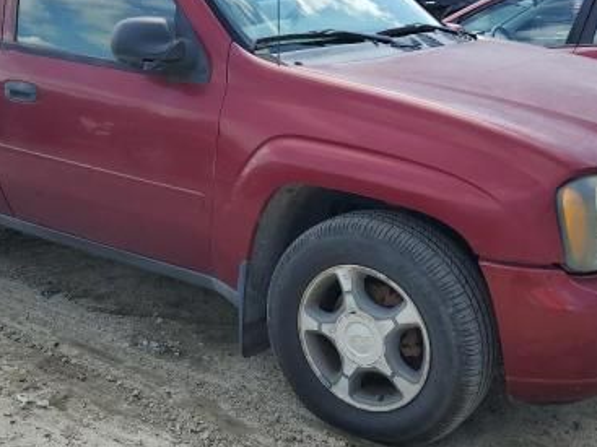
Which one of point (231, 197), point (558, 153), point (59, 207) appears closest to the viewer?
point (558, 153)

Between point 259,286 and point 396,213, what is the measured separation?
0.66 m

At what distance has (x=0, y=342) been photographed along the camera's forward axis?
3904 mm

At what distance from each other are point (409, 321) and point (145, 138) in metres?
1.25

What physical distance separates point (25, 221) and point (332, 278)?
1755 millimetres

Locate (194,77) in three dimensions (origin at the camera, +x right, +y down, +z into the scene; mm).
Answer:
(-387, -544, 3211)

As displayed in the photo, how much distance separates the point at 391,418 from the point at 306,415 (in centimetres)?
43

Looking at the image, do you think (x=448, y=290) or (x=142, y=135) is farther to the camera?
(x=142, y=135)

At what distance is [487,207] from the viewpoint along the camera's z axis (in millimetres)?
2617

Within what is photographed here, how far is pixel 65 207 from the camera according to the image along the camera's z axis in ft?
12.4

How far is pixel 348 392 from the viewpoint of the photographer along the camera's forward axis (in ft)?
10.1

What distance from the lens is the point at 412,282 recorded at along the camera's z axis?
2774 mm

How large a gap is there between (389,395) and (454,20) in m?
4.25

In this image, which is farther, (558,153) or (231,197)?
(231,197)

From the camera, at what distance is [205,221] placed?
3.30 metres

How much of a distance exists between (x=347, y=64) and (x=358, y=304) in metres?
0.89

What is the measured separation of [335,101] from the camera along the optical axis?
2.91 meters

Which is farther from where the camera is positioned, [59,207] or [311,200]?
[59,207]

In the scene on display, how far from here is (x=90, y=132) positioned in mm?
3513

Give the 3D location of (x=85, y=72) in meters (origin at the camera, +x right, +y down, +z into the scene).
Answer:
(-0.87, -0.62, 3.52)

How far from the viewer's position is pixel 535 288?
8.56ft

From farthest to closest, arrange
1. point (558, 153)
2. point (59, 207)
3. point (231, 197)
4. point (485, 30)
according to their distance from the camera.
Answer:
point (485, 30) > point (59, 207) > point (231, 197) > point (558, 153)

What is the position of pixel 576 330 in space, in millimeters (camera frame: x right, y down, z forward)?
(821, 317, 2601)
